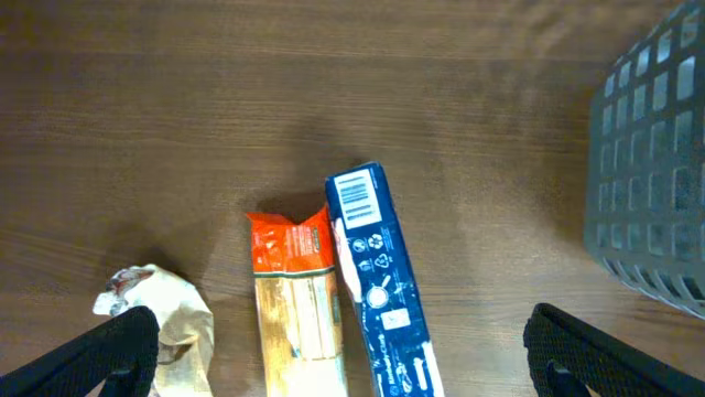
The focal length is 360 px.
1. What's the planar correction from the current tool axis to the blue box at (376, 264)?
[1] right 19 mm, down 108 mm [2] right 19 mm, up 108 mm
1
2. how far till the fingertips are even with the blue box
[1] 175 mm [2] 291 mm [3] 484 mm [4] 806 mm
1
